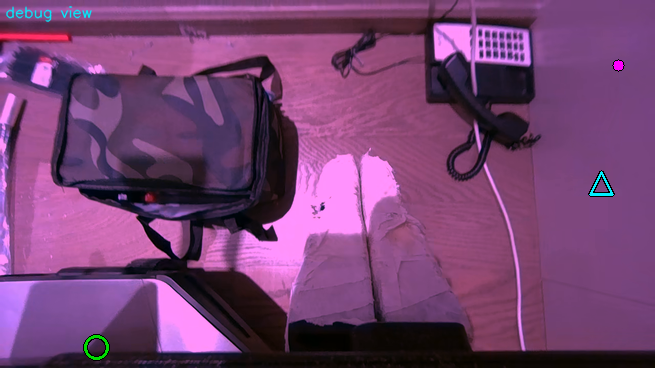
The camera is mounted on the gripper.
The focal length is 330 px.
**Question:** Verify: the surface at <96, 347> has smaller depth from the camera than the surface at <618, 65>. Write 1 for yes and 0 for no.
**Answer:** 1

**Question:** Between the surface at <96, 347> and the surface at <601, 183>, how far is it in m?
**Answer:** About 0.740 m.

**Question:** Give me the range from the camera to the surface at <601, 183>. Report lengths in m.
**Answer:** About 0.501 m.

